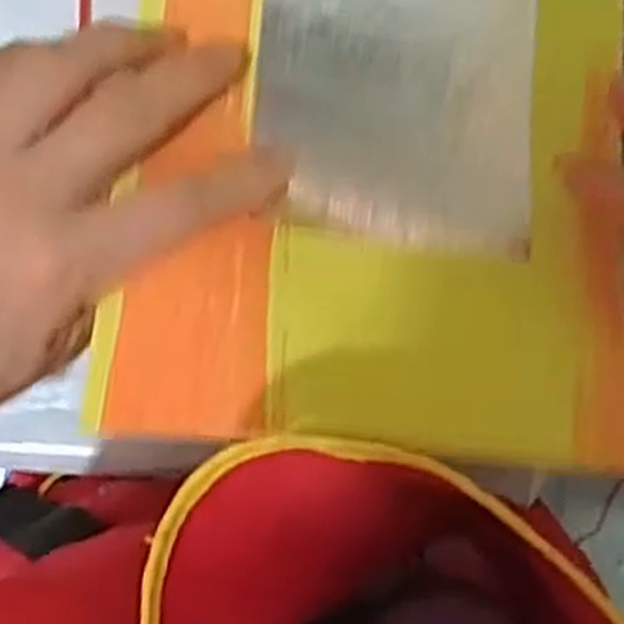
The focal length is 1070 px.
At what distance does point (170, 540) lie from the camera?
205 mm

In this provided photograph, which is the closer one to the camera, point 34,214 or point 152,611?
point 152,611

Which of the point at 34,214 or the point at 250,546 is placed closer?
the point at 250,546

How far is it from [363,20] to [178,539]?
0.198 metres

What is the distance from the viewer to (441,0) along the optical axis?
34.5 cm

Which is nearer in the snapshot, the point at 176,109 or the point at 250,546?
the point at 250,546

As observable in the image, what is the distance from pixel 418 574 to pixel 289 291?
8.3 centimetres

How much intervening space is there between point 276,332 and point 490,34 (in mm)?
132

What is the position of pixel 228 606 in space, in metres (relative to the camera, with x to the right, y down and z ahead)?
(-0.017, 0.060, 0.222)

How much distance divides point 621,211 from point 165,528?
0.175m

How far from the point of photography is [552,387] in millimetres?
296

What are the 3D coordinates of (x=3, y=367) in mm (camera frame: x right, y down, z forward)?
(-81, 15, 290)

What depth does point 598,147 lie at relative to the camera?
0.341 meters

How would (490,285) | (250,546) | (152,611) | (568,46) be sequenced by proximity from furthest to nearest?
1. (568,46)
2. (490,285)
3. (250,546)
4. (152,611)

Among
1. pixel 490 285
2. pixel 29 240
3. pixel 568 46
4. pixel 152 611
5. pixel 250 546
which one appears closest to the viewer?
pixel 152 611

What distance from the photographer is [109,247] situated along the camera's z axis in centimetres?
28.4

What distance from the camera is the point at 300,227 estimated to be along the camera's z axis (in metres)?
0.313

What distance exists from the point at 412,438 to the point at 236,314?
0.190 ft

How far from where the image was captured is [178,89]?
0.303 m

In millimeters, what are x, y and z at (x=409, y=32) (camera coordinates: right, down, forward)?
(32, -92, 346)

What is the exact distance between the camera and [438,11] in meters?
0.346

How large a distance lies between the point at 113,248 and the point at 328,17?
0.112 metres

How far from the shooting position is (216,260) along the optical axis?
29.9 centimetres
